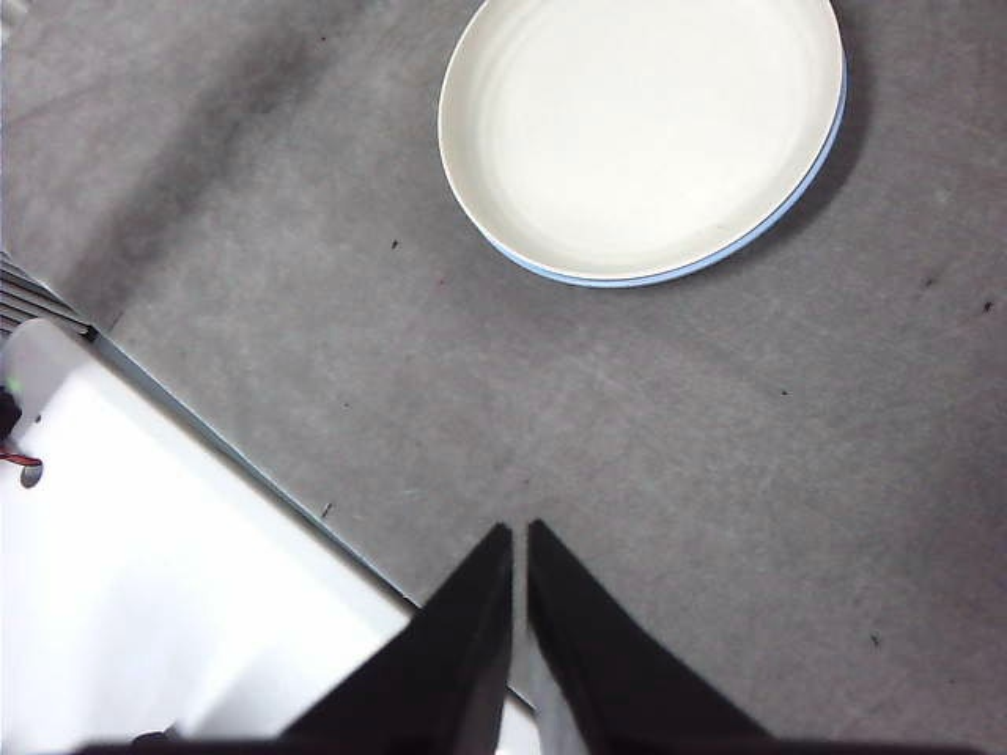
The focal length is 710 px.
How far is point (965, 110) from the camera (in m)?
0.329
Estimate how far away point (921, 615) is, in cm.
28.0
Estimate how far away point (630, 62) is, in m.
0.393
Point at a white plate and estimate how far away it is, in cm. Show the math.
Pixel: (627, 140)
Opposite edges: (439, 143), (831, 143)
Span in pixels = 831 - 439 = 392 px
Real span ~ 19.5 cm
Depth = focal length * real span / span in pixels = 710 * 19.5 / 392 = 35.3 cm
